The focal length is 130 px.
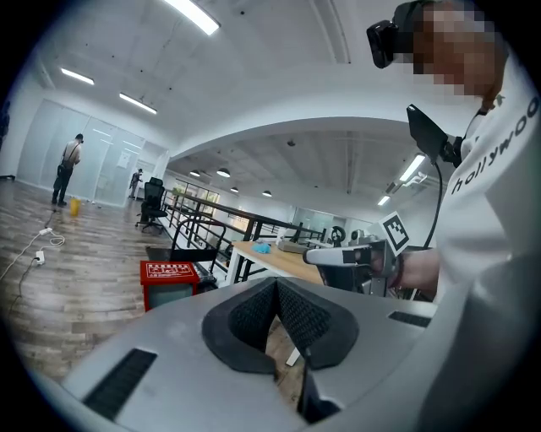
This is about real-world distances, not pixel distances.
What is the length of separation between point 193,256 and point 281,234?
927 millimetres

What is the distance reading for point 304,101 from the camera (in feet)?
4.065

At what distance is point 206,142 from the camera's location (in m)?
2.307

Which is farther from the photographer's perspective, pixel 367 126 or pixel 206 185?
pixel 206 185

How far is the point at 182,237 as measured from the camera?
237.1cm

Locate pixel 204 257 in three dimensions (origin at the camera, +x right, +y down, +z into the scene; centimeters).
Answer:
(-72.3, 44.5, 120.9)

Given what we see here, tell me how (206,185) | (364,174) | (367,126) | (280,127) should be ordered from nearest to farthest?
1. (367,126)
2. (280,127)
3. (364,174)
4. (206,185)

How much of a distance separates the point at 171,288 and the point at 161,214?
2.445 m

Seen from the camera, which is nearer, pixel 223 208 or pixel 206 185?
pixel 223 208

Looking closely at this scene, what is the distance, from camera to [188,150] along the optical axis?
9.578 feet

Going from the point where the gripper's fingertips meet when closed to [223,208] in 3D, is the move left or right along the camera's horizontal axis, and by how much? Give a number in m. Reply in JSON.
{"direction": "left", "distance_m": 0.681}

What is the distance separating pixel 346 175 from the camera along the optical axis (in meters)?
4.496

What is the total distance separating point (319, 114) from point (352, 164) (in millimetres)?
3323

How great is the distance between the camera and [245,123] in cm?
172.0

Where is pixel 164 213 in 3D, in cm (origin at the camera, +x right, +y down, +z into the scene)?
(-248.6, -3.7, 240.8)

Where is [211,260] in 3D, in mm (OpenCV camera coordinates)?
(-685, 502, 1304)

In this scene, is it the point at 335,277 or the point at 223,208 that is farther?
the point at 223,208

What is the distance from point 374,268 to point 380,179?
5422 mm

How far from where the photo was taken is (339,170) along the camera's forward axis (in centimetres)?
439.3

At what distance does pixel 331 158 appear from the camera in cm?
380.6

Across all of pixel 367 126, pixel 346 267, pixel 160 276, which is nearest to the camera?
pixel 346 267

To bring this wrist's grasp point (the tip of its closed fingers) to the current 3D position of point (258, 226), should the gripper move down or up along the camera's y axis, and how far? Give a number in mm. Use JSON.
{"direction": "down", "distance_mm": 79}

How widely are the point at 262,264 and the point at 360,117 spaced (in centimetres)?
159.7

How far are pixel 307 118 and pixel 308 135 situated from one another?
7.577ft

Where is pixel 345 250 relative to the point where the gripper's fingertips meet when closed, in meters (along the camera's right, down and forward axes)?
(0.102, 0.000, 0.067)

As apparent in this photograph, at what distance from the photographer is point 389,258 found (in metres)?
0.153

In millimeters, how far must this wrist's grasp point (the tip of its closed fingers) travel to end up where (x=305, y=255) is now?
97
